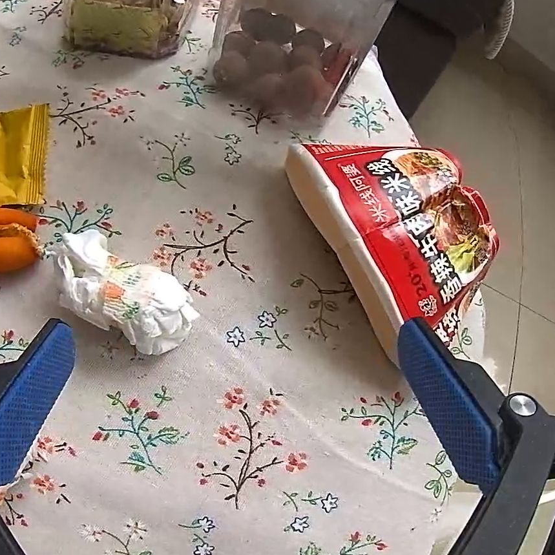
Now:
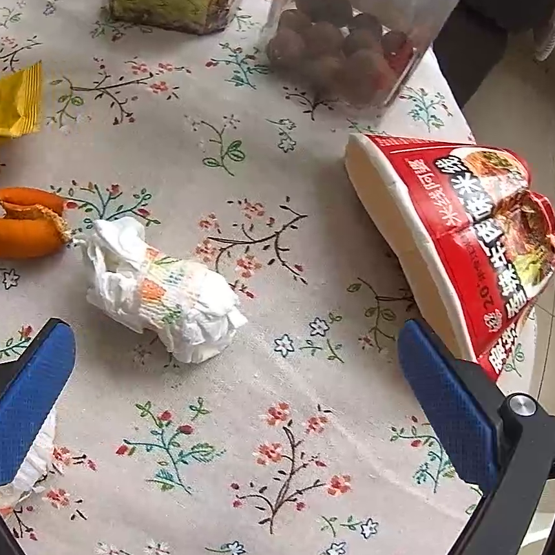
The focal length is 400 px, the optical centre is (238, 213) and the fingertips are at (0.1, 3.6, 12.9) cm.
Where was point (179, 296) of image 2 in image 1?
[137, 295]
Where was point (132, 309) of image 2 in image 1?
[97, 308]
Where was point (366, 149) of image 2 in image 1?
[302, 158]
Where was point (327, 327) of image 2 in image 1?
[274, 319]
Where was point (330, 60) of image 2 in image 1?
[273, 76]
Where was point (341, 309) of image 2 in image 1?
[286, 303]
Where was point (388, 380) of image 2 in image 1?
[335, 365]
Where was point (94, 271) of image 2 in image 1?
[64, 277]
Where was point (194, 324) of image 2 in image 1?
[151, 319]
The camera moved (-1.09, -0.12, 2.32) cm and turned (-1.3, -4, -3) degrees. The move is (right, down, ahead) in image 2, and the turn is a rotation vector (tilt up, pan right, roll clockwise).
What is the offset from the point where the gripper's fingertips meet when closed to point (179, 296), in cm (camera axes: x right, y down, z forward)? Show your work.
Match in image 1: (137, 295)
Lens distortion: too large to triangulate
Depth ~ 13.4 cm
Right of the camera = (x - centre x) * depth / focal length = (179 - 238) * 13.4 / 400 = -2.0 cm
Down from the camera = (y - centre y) * depth / focal length = (296 - 213) * 13.4 / 400 = 2.8 cm
From the fingertips = (right, down, depth) - fingertips = (-2.0, 2.8, 13.4) - (0.1, 3.6, 12.9) = (-2.1, -0.8, 0.5) cm
Between the fingers? maybe
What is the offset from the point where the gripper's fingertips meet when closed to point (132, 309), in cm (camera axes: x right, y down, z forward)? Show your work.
Match in image 1: (97, 308)
Lens distortion: too large to triangulate
Depth ~ 13.1 cm
Right of the camera ~ -3.6 cm
Down from the camera ~ 3.3 cm
From the fingertips = (right, down, depth) - fingertips = (-3.6, 3.3, 13.1) - (0.1, 3.6, 12.9) = (-3.7, -0.3, 0.2) cm
Between the fingers? maybe
